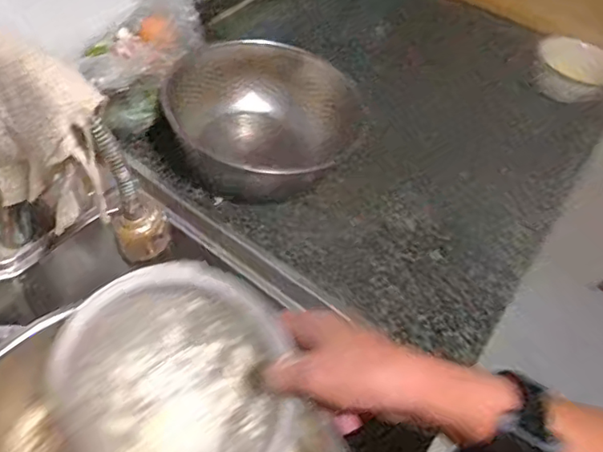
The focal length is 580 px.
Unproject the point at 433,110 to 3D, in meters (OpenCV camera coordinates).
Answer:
(0.234, -0.212, 1.121)

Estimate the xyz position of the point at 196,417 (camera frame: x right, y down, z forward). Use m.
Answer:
(-0.083, 0.151, 0.451)

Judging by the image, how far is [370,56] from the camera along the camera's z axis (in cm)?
112.7

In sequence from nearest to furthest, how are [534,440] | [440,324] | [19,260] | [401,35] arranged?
[534,440] → [19,260] → [440,324] → [401,35]

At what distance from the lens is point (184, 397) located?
1.486 ft

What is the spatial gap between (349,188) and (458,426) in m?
0.40

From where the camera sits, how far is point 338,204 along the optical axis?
724 mm

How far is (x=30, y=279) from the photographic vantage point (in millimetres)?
653

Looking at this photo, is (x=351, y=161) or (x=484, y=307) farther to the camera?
(x=351, y=161)

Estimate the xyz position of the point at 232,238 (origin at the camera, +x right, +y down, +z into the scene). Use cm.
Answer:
(-7.9, 1.4, 64.9)

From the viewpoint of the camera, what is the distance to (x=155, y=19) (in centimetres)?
71.7

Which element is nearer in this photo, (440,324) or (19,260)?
(19,260)

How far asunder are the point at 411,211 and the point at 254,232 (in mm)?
199

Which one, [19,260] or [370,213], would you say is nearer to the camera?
[19,260]

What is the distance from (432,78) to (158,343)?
80.2cm

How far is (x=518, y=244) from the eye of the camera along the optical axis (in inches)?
29.07

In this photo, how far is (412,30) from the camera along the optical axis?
107.1cm

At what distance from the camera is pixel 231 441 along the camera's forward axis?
1.396 feet

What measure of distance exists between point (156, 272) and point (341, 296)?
262mm

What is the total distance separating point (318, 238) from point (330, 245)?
1.6 cm

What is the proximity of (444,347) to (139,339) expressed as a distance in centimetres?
32.7

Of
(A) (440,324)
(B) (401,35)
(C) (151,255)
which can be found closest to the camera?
(C) (151,255)

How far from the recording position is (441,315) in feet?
2.15
